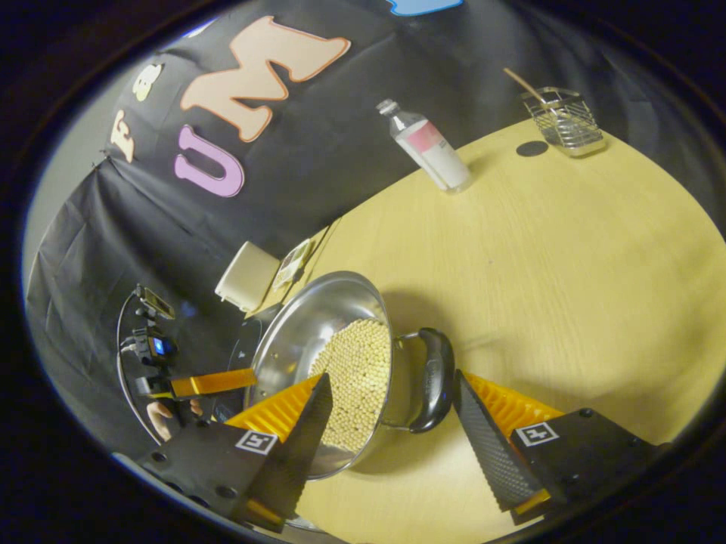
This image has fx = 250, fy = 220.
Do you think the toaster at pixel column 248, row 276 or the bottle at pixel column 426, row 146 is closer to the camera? the bottle
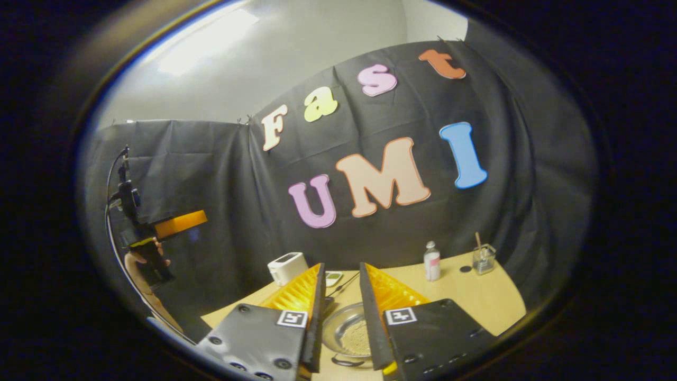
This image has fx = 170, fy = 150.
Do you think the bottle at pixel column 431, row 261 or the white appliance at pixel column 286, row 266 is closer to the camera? the bottle
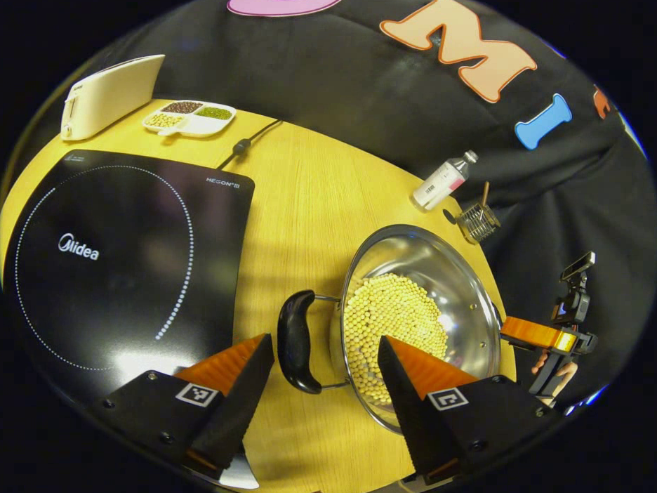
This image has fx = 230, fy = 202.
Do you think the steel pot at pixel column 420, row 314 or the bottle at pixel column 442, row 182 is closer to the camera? the steel pot
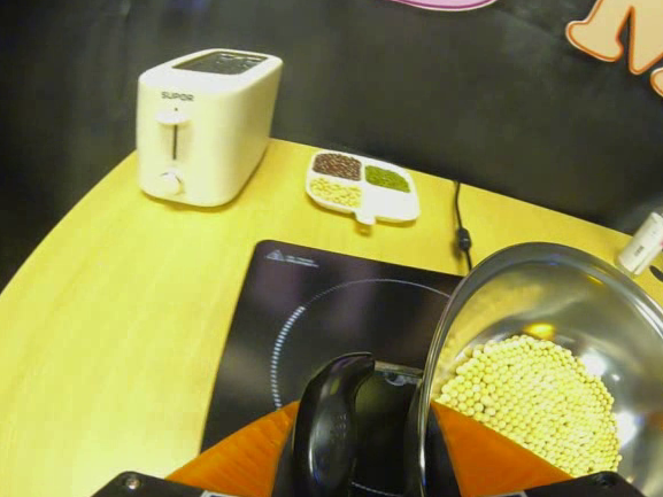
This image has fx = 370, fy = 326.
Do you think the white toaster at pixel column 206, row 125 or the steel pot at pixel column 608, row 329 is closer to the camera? the steel pot
